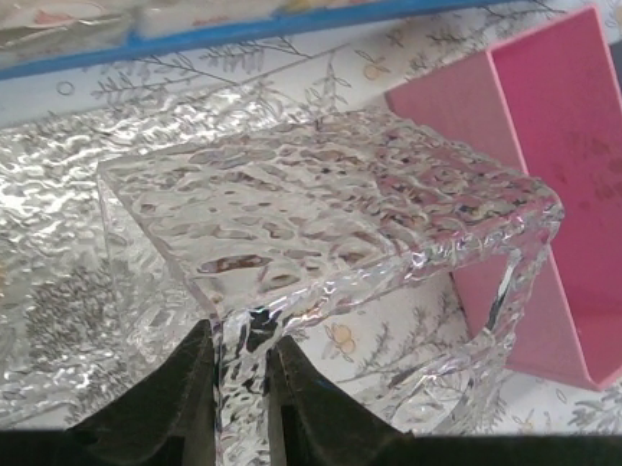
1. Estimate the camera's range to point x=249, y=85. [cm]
27.4 cm.
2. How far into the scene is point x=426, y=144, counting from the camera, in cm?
18.5 cm.
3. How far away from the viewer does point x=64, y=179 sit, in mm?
231 mm.
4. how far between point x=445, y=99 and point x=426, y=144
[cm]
10.3 cm.
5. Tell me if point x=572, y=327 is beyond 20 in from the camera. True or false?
False.
